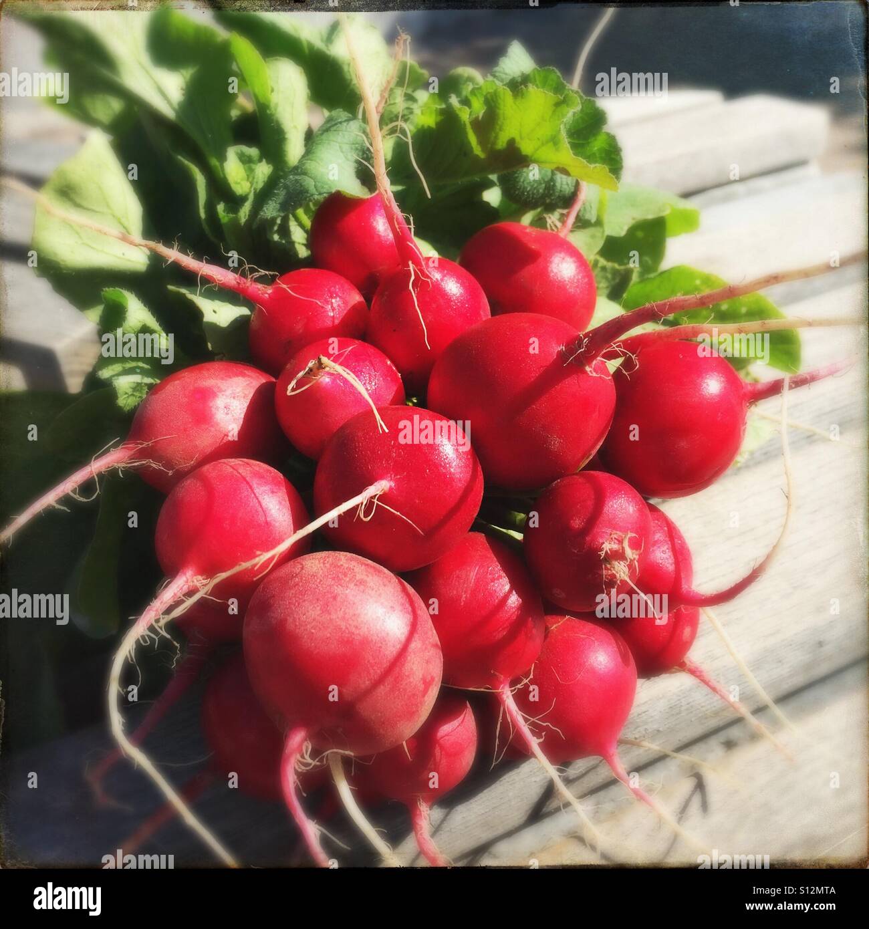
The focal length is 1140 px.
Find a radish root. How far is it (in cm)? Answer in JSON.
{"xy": [116, 718], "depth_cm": 20.3}
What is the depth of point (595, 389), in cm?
21.7
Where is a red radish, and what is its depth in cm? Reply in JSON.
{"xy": [561, 380], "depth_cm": 21.6}
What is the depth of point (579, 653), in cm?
23.1
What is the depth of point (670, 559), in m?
0.234
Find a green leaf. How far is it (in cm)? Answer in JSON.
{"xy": [513, 133], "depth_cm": 25.3}
